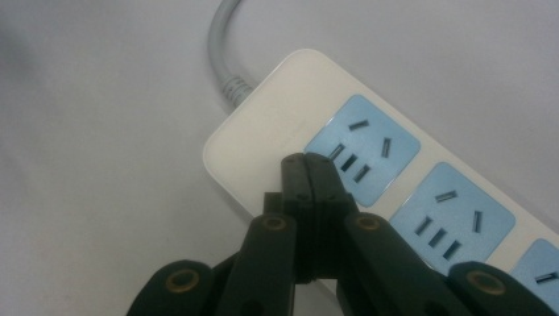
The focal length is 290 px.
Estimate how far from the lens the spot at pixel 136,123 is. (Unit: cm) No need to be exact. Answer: 15 cm from the camera.
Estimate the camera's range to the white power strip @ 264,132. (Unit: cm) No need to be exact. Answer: It's 12 cm away.
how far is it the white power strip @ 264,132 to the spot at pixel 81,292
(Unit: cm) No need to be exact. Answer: Straight line: 12 cm.
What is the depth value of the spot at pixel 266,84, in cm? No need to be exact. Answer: It's roughly 12 cm from the lens.
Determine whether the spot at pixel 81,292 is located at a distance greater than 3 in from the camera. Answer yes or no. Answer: Yes
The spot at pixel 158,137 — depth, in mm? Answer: Around 152 mm.
